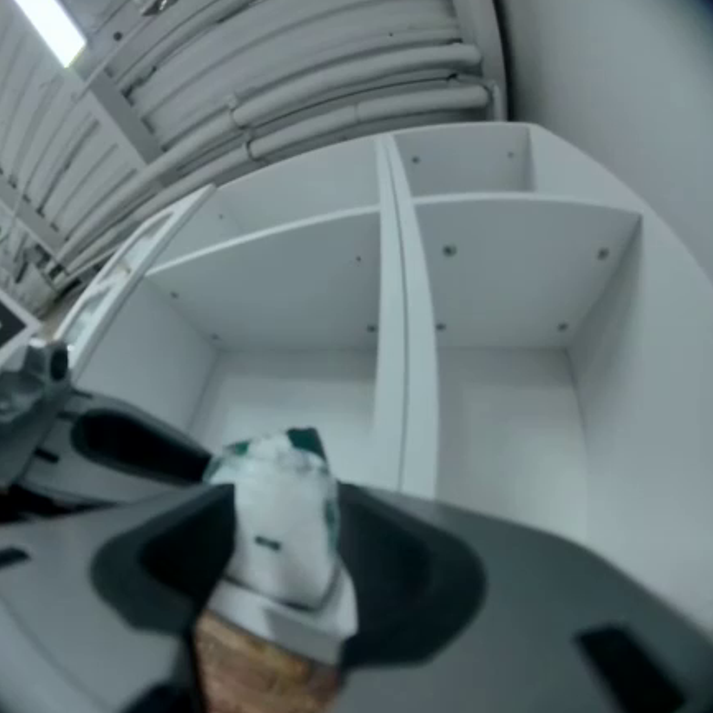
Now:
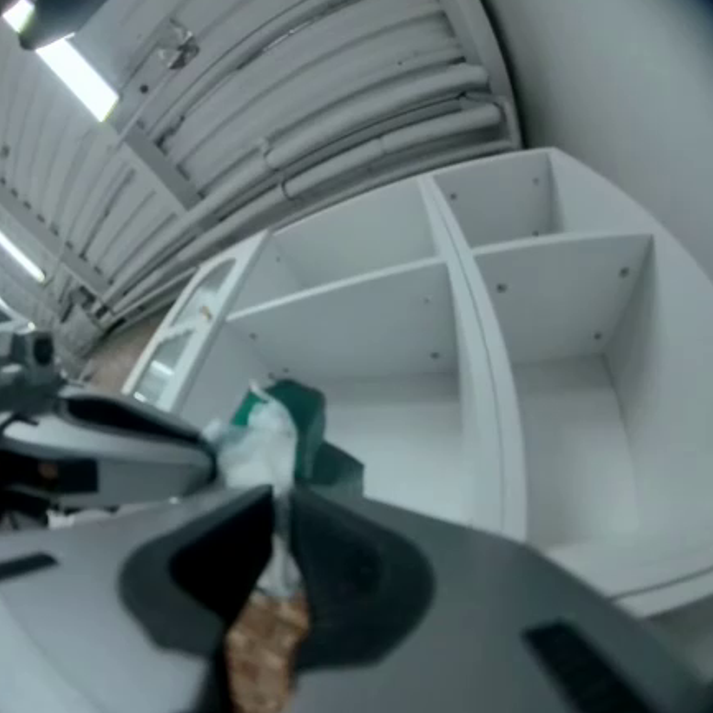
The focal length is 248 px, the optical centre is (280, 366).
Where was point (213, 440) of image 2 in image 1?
moved
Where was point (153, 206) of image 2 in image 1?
[114, 160]
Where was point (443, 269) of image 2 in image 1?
[376, 218]
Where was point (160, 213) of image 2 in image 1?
[121, 168]
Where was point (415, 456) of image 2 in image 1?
[340, 438]
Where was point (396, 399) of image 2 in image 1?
[326, 373]
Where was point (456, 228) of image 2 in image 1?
[402, 178]
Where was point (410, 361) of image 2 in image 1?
[344, 332]
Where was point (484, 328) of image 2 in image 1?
[408, 282]
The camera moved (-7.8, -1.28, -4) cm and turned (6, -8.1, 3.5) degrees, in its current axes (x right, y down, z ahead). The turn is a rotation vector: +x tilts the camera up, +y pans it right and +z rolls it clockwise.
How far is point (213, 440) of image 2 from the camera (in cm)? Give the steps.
In image 1: it moved, so can't triangulate
Estimated depth ~ 13.9 cm
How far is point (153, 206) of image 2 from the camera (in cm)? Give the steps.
In image 1: (114, 160)
Lens distortion: too large to triangulate
Estimated depth ~ 165.0 cm
